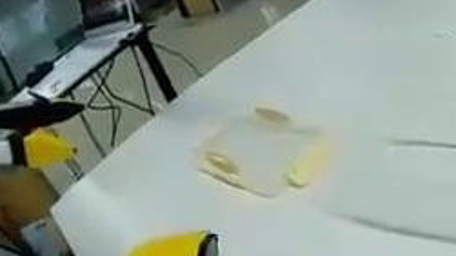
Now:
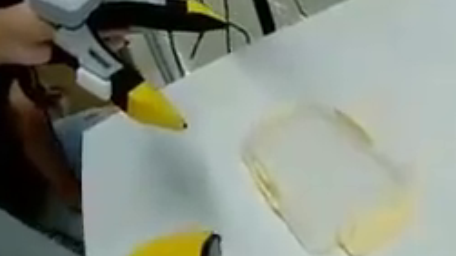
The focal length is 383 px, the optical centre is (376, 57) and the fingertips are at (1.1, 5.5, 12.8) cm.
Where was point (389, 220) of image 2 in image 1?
[318, 159]
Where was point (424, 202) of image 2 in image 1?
[338, 141]
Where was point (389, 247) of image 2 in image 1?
[324, 173]
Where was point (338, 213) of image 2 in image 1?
[281, 167]
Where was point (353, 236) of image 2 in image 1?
[297, 175]
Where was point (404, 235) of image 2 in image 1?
[331, 162]
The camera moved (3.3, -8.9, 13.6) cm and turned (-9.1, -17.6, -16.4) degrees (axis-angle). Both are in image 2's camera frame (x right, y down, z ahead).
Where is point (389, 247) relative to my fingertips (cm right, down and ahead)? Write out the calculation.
In image 1: (324, 173)
Lens distortion: too large to triangulate
Depth ≈ 26.2 cm
Right of the camera ≈ 1.0 cm
Down from the camera ≈ 14.2 cm
Offset = (right, down, depth) − fingertips = (1.0, 14.2, 26.2) − (1.1, 5.5, 12.8) = (-0.1, 8.7, 13.4) cm
Is that point where the fingertips would close? no
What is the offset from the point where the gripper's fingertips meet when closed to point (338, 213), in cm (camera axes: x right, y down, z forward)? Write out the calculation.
In image 1: (281, 167)
Lens distortion: large, but it has little effect on this depth
Without the rotation = (281, 167) rotated by (9.1, 17.6, 16.4) degrees = (383, 88)
Disparity in y = 88 − 213 = -125 px
Pixels from centre = 88 − 57 = 31 px
Depth = (focal length × move down − pixels from centre × move ahead) / disparity = (383 × (-8.9) − 31 × 13.6) / (-125) = (-3408.7 − 421.6) / (-125) = -3830.3 / (-125) = 30.6 cm
Right of the camera ≈ -3.2 cm
Down from the camera ≈ 13.2 cm
Offset = (right, down, depth) − fingertips = (-3.2, 13.2, 30.6) − (1.1, 5.5, 12.8) = (-4.3, 7.7, 17.8) cm
Is that point where the fingertips would close? no
